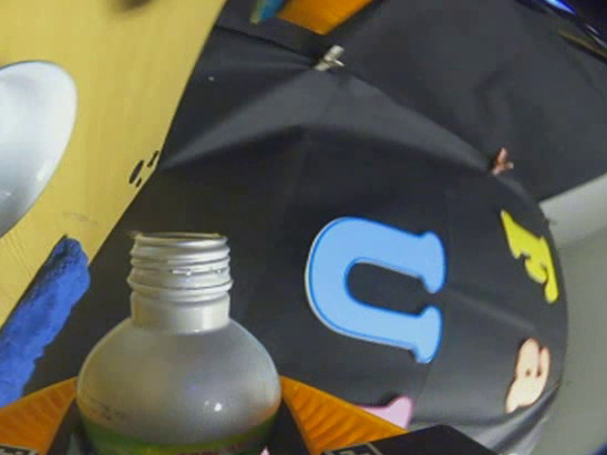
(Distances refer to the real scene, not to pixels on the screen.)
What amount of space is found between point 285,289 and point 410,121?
15.68 inches

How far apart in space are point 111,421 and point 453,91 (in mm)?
715

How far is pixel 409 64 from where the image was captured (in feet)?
1.856

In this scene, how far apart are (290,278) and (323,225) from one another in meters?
0.117

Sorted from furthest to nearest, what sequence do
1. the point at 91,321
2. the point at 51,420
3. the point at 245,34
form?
the point at 245,34
the point at 91,321
the point at 51,420

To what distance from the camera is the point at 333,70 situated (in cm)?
56.5

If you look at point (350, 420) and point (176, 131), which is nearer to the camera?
point (350, 420)

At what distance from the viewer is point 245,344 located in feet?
0.309

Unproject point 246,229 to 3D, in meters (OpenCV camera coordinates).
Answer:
(-0.096, 0.004, 0.584)

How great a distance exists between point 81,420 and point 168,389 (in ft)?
0.136

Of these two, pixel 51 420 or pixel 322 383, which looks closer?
pixel 51 420

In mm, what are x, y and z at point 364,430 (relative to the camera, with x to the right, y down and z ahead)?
(25, 67, 90)

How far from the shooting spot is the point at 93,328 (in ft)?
1.424

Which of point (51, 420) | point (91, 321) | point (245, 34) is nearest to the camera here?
point (51, 420)

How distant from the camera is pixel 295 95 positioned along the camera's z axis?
1.869 feet

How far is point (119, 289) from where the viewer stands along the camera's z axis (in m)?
0.481

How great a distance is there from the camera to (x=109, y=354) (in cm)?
7.9

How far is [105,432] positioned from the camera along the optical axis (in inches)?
2.76

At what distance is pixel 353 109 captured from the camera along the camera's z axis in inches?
22.68

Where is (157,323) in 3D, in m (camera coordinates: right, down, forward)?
(-0.037, 0.029, 0.082)

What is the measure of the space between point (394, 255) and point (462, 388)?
37.4cm

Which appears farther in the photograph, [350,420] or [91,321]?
[91,321]

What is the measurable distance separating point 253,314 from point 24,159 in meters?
0.455
